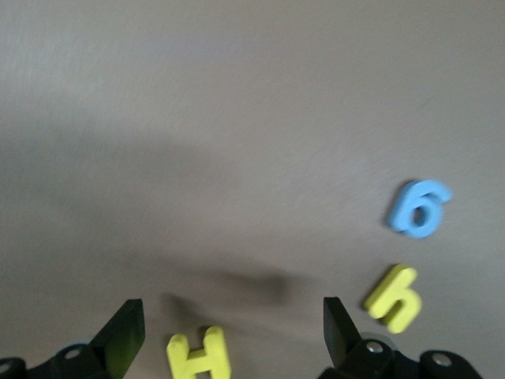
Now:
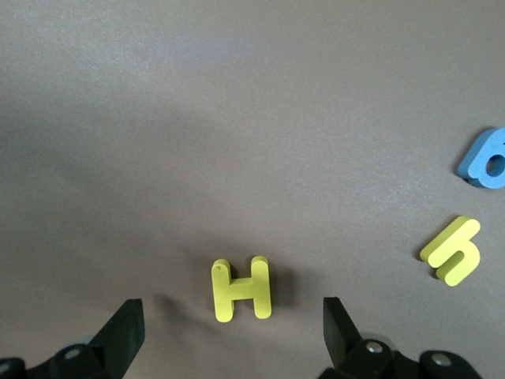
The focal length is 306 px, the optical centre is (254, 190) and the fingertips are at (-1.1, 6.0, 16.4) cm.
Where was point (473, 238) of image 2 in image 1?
[411, 286]
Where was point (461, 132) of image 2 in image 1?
[384, 186]
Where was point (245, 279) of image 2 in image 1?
[201, 353]
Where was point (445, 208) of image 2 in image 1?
[381, 257]
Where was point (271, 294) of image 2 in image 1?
[229, 362]
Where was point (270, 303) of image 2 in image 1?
[227, 373]
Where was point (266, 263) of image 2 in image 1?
[220, 335]
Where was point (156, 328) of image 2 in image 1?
out of view
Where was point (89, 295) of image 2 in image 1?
out of view
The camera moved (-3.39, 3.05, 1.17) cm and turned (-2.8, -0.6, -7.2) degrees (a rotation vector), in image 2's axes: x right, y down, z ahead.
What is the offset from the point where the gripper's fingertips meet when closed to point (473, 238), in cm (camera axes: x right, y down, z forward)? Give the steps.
In image 1: (411, 286)
Lens distortion: small
Corrected for the turn = (411, 286) rotated by (2.8, 0.6, 7.2) degrees = (400, 289)
Parallax in x = 400 - 473 = -73 px
Pixels from centre = 400 - 254 = 146 px
Depth = (focal length * move right - pixels from centre * move ahead) / parallax = (306 * (-3.39) - 146 * 1.17) / (-73) = (-1037.34 - 170.82) / (-73) = -1208.16 / (-73) = 16.6 cm
Right of the camera = (x - centre x) * depth / focal length = (473 - 254) * 16.6 / 306 = 11.9 cm
Down from the camera = (y - centre y) * depth / focal length = (238 - 190) * 16.6 / 306 = 2.6 cm
Offset = (right, down, depth) - fingertips = (11.9, 2.6, 16.6) - (-1.1, 6.0, 16.4) = (13.0, -3.4, 0.2) cm
Between the fingers? no
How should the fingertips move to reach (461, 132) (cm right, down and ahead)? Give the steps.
In image 1: (384, 186)
Lens distortion: small
Corrected for the turn = (384, 186) rotated by (2.8, 0.6, 7.2) degrees = (388, 188)
Parallax in x = 388 - 461 = -73 px
Pixels from centre = 388 - 254 = 134 px
Depth = (focal length * move right - pixels from centre * move ahead) / parallax = (306 * (-3.39) - 134 * 1.17) / (-73) = (-1037.34 - 156.78) / (-73) = -1194.12 / (-73) = 16.4 cm
Right of the camera = (x - centre x) * depth / focal length = (461 - 254) * 16.4 / 306 = 11.1 cm
Down from the camera = (y - centre y) * depth / focal length = (132 - 190) * 16.4 / 306 = -3.1 cm
Offset = (right, down, depth) - fingertips = (11.1, -3.1, 16.4) - (-1.1, 6.0, 16.4) = (12.2, -9.1, 0.0) cm
Between the fingers? no
